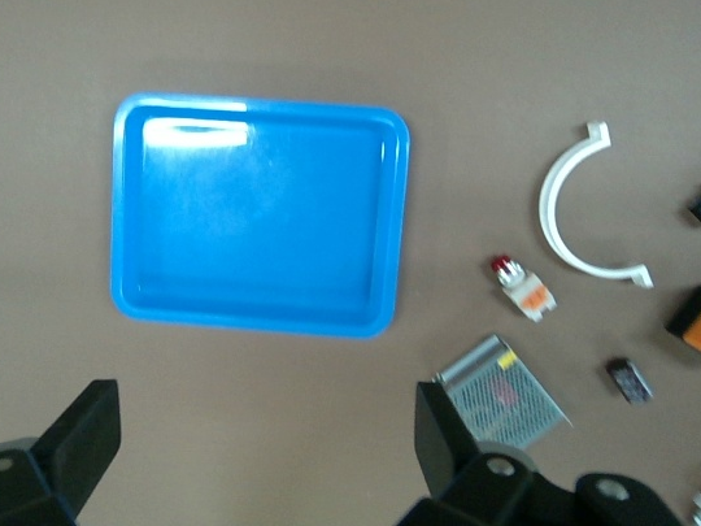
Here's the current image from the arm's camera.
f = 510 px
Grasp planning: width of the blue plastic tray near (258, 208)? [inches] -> 13.1 inches
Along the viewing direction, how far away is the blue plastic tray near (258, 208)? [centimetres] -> 60.3 centimetres
